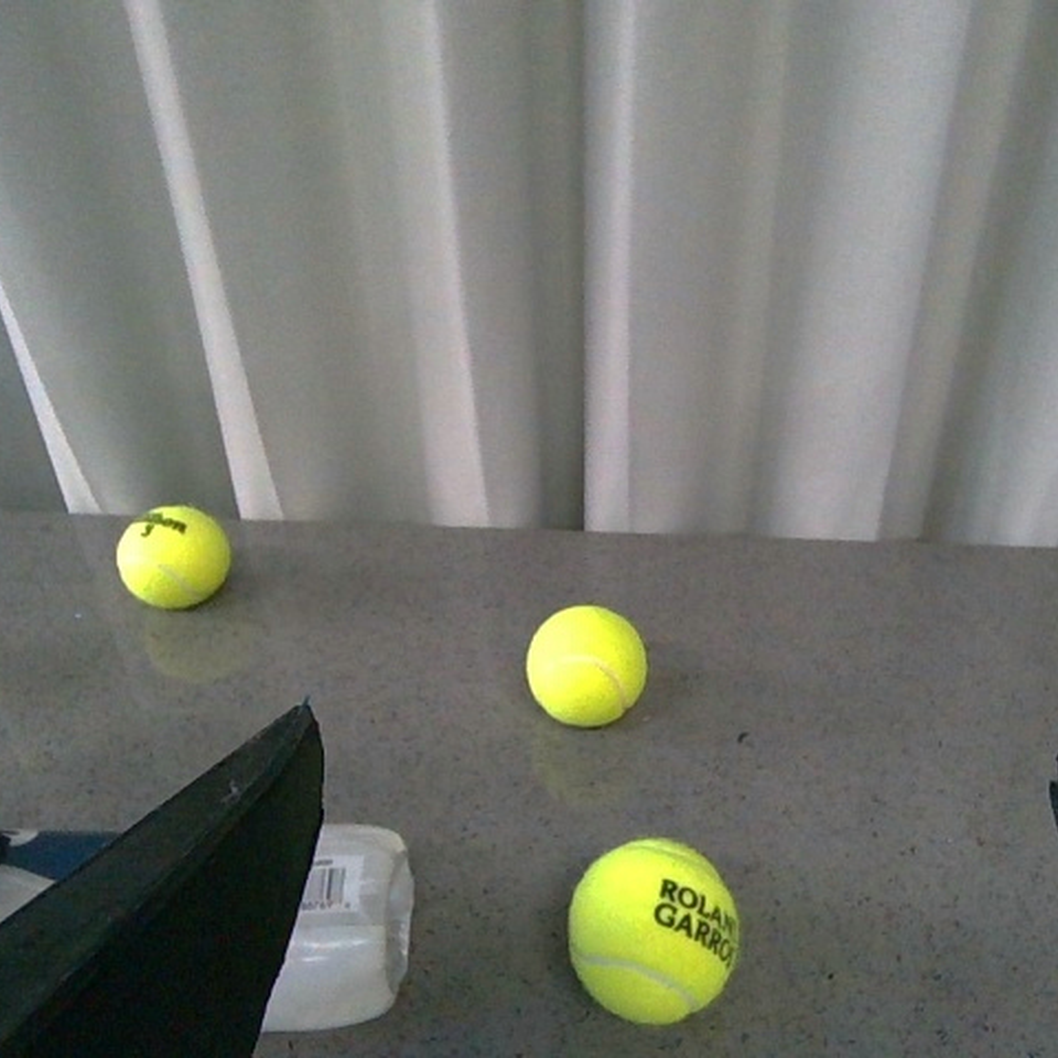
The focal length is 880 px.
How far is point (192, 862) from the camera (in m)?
0.074
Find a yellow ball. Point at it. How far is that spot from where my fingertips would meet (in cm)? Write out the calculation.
Where the fingertips would meet: pixel (672, 737), depth ≈ 10.0 cm
Yellow ball: pixel (653, 915), depth ≈ 32.7 cm
Ahead = object depth - fingertip depth = 32.7 - 10.0 = 22.7 cm
Right of the fingertips ≈ 1.1 cm
Down from the fingertips ≈ 11.8 cm
Total distance = sqrt(ahead^2 + right^2 + down^2) = sqrt(22.7^2 + 1.1^2 + 11.8^2) = 25.6 cm
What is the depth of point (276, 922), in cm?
8.9
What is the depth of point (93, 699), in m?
0.520
